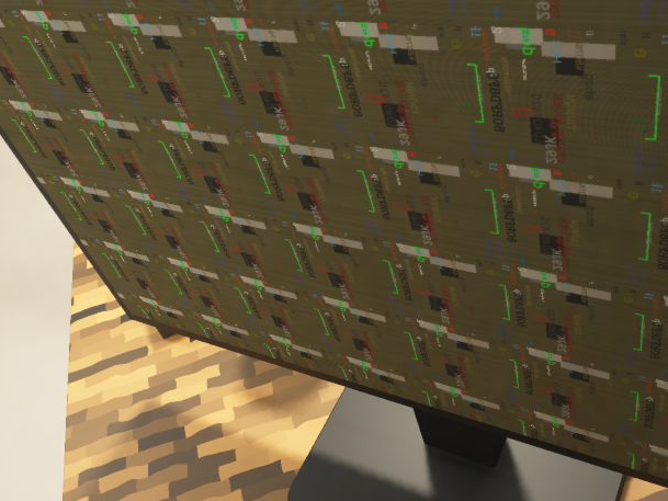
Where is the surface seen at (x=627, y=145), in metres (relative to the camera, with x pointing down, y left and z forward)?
(-0.038, -0.105, 0.271)

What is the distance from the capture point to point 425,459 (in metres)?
0.553

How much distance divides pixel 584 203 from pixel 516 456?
291 millimetres

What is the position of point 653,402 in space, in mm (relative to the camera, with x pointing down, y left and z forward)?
(76, -159, 376)

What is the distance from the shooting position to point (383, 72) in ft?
0.983

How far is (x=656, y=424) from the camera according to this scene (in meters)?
0.388

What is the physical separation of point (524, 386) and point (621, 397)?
5.3cm

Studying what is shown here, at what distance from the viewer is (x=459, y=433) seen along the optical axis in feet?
1.716

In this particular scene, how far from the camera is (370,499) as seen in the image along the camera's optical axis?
0.542 meters

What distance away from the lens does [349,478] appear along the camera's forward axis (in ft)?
1.830

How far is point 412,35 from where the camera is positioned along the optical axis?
0.918ft

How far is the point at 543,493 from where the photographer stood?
0.515 m

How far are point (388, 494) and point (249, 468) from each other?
12.0 cm

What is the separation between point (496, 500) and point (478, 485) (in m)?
0.016

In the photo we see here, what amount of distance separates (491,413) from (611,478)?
0.118 metres

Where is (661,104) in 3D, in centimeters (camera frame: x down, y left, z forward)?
(-4.9, -10.9, 25.3)

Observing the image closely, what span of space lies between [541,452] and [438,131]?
315mm

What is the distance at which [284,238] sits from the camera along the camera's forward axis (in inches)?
16.68
